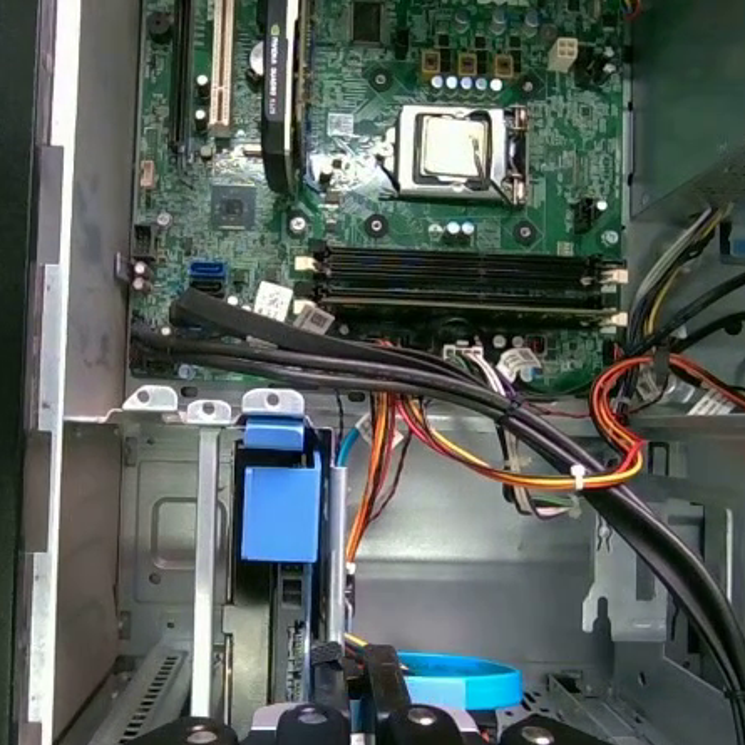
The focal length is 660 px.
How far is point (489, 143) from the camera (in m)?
0.328
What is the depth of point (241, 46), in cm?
33.0
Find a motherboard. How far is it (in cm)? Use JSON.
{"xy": [394, 171], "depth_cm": 32.9}
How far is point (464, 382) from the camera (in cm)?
26.8
